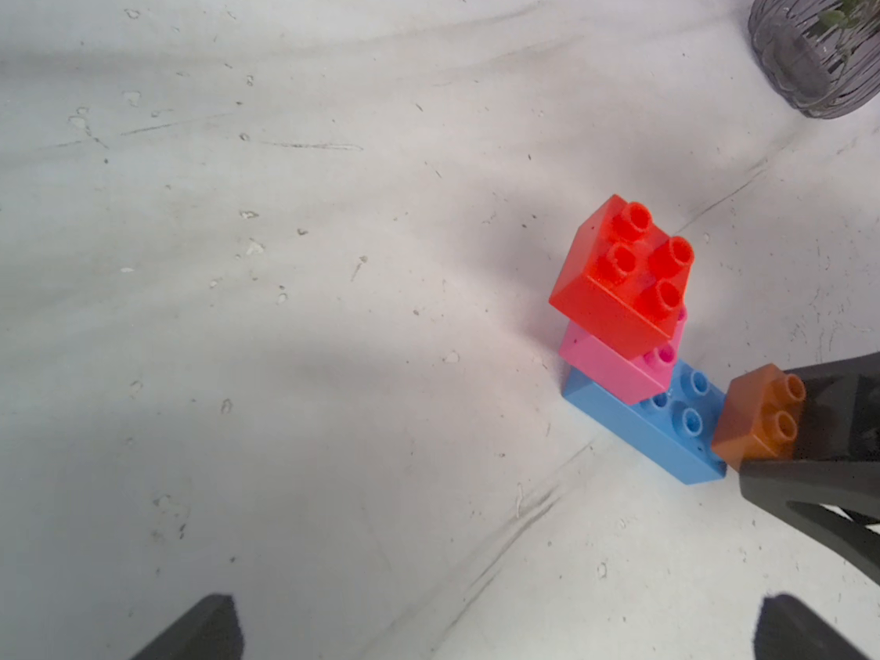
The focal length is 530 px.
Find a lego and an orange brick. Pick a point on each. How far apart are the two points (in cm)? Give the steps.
Lego: pixel (666, 426), depth ≈ 18.6 cm
Orange brick: pixel (755, 433), depth ≈ 17.3 cm
Difference across the image ≈ 2.5 cm
Depth difference = 18.6 − 17.3 = 1.3 cm
Total distance = √(difference across the image² + depth difference²) = √(2.5² + 1.3²) = 2.8 cm
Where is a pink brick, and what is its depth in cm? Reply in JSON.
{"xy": [635, 380], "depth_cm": 16.6}
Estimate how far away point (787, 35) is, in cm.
35.5
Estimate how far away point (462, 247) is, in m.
0.195
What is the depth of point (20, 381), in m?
0.124
